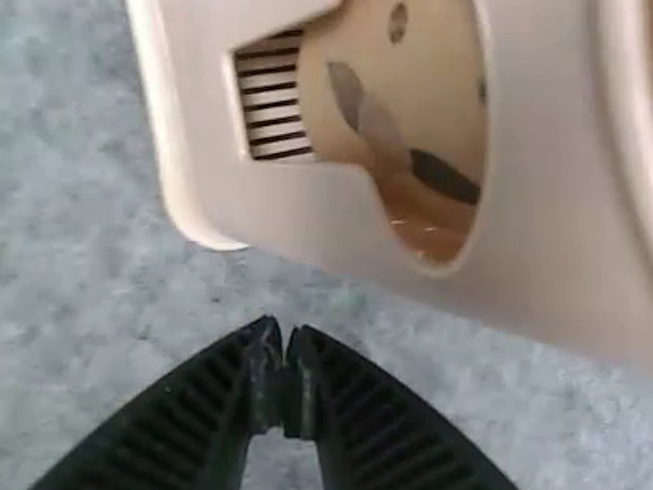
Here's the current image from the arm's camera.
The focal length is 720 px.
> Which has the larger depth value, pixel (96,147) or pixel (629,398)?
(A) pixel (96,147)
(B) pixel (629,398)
B
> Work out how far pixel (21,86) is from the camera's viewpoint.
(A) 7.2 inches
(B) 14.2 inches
A
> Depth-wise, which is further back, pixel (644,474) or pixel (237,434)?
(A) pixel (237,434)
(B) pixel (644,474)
B
